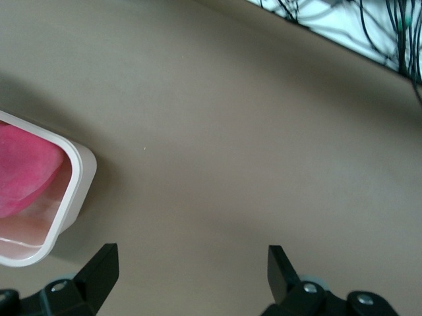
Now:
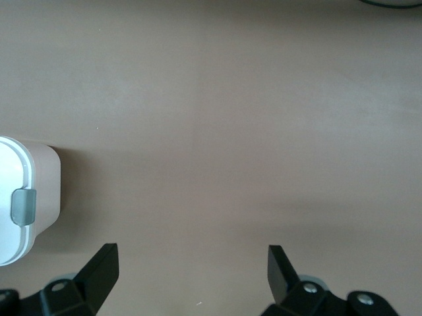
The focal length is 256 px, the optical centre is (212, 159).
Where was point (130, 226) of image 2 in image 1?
[142, 255]
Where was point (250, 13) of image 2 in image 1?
[327, 91]
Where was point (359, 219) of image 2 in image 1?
out of view
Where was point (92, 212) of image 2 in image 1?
[109, 229]
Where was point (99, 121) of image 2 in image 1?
[150, 142]
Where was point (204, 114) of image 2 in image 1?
[254, 170]
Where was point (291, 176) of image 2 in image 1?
[315, 256]
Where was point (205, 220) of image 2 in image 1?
[219, 273]
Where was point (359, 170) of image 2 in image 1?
[380, 271]
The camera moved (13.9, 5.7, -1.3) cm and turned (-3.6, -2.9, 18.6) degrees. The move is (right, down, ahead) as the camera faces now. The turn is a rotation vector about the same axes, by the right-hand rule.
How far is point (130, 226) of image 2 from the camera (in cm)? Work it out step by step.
Match in image 1: (142, 255)
Lens distortion: small
Without the rotation = (142, 255) rotated by (3.6, 2.9, -18.6) degrees = (187, 251)
Parallax in x = 187 - 130 = 57 px
Pixels from centre = 187 - 212 = -25 px
Depth = (focal length * move right - pixels from centre * move ahead) / parallax = (256 * 13.9 - (-25) * (-1.3)) / 57 = (3558.4 - 32.5) / 57 = 3525.9 / 57 = 61.9 cm
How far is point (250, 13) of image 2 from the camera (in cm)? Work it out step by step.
Match in image 1: (327, 91)
Lens distortion: small
Without the rotation = (327, 91) rotated by (3.6, 2.9, -18.6) degrees = (314, 35)
Parallax in x = 314 - 250 = 64 px
Pixels from centre = 314 - 212 = 102 px
Depth = (focal length * move right - pixels from centre * move ahead) / parallax = (256 * 13.9 - 102 * (-1.3)) / 64 = (3558.4 - (-132.6)) / 64 = 3691 / 64 = 57.7 cm
